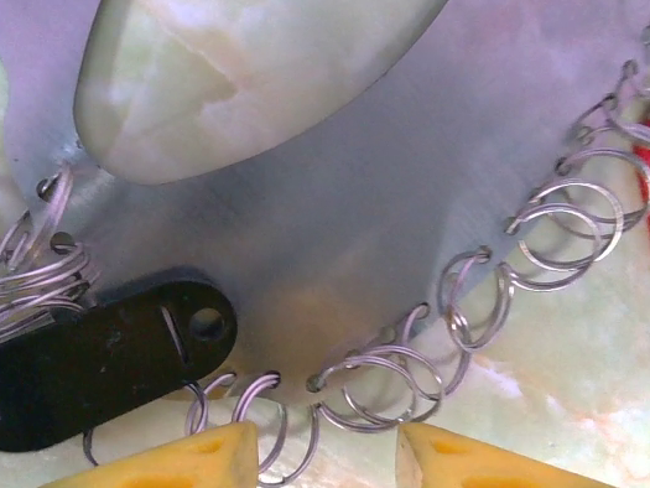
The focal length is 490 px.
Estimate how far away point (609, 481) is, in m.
0.142
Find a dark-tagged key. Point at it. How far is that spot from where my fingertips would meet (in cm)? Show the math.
Where the fingertips would meet: pixel (326, 416), depth ≈ 9.5 cm
Dark-tagged key: pixel (66, 377), depth ≈ 8.4 cm
Forward = object depth - fingertip depth = 8.4 - 9.5 = -1.1 cm
Right of the fingertips ≈ -4.5 cm
Down from the fingertips ≈ -1.0 cm
Total distance = √(forward² + right² + down²) = √((-1.1)² + (-4.5)² + (-1.0)²) = 4.7 cm
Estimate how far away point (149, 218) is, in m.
0.095
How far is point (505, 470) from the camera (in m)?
0.071
